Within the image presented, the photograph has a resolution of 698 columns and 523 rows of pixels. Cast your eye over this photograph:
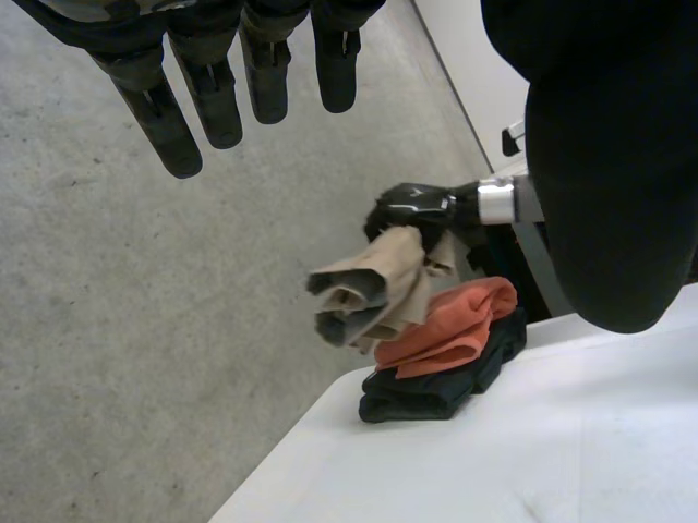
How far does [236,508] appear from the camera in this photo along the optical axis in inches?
25.78

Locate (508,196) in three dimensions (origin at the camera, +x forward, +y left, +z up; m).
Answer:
(0.554, -0.206, 0.089)

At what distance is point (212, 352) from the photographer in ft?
2.508

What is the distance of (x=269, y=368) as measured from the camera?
852 mm

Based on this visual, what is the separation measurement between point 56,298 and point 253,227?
42.2cm

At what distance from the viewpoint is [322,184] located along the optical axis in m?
1.205

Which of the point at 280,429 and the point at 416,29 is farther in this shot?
the point at 416,29

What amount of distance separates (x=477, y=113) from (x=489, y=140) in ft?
0.563

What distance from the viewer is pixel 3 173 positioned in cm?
60.0

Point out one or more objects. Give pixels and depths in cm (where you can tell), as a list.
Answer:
- black cloth (436,389): 58.9 cm
- folded beige cloth (365,290)
- orange cloth (449,326): 61.2 cm

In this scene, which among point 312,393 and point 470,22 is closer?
point 312,393

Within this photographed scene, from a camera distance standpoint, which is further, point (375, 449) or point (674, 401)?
point (375, 449)

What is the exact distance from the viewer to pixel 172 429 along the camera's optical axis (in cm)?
66.6

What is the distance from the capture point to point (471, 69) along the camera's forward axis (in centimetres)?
249.4

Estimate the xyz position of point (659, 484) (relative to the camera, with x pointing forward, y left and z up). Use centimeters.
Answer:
(35.1, -25.5, -18.1)

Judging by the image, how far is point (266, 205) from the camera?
100.1 cm

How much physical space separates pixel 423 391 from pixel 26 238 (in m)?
0.599

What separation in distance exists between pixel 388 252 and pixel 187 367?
43.2cm
